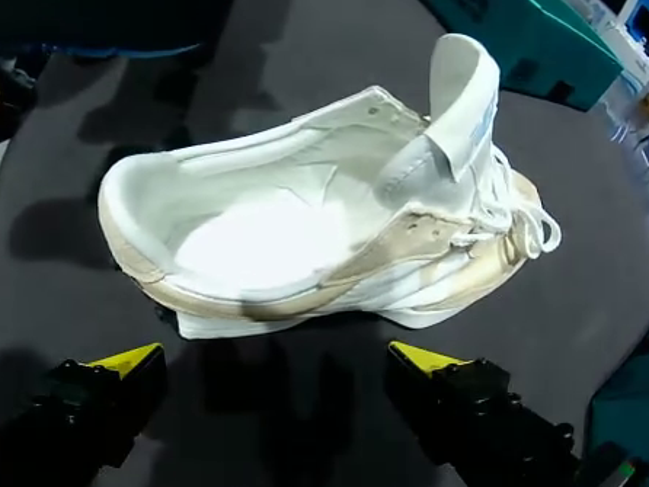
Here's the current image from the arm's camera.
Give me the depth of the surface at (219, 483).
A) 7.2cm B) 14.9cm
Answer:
B
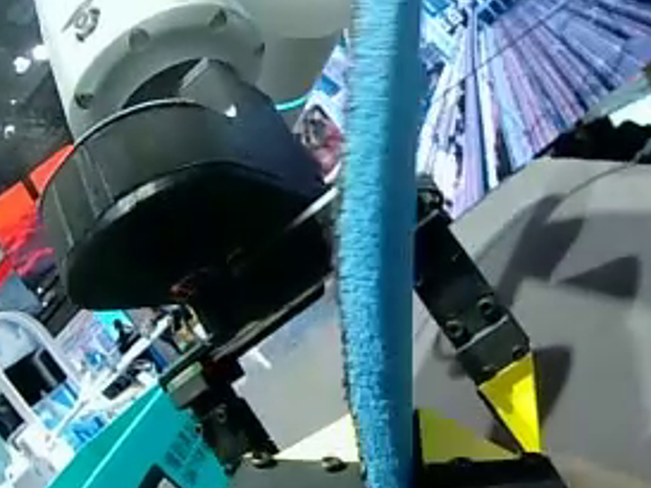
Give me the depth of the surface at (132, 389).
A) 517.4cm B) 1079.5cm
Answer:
A
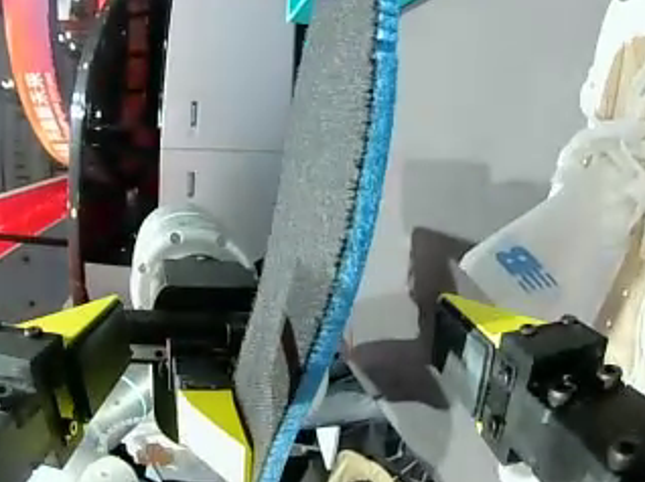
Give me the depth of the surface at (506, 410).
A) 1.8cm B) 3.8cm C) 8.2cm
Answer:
C
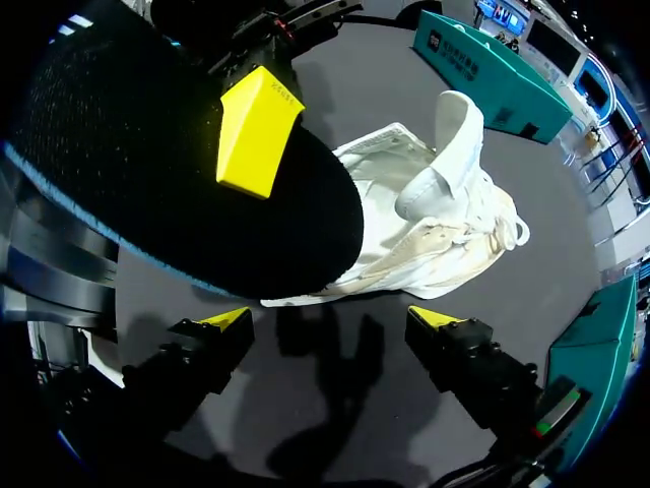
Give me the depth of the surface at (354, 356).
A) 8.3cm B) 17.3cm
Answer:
B
